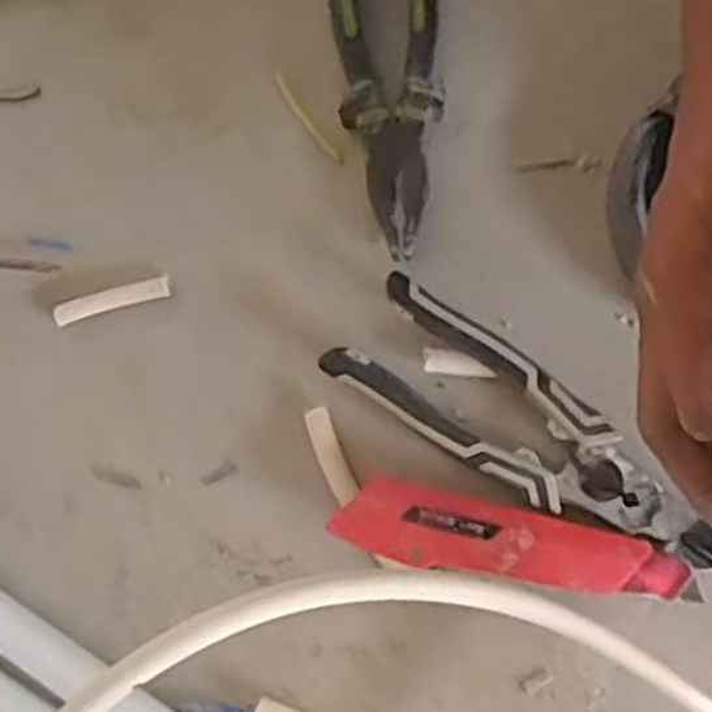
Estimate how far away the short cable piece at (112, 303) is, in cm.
46.0
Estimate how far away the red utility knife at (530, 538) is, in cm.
41.9
